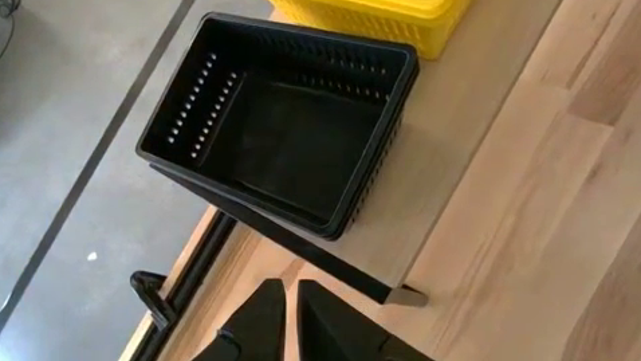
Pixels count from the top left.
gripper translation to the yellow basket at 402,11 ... 7.6 cm right, 8.7 cm up, 18.9 cm forward
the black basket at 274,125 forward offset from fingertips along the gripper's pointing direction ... 24.9 cm
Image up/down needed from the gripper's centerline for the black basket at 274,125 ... up
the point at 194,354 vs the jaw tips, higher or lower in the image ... lower
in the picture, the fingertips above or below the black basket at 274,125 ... below
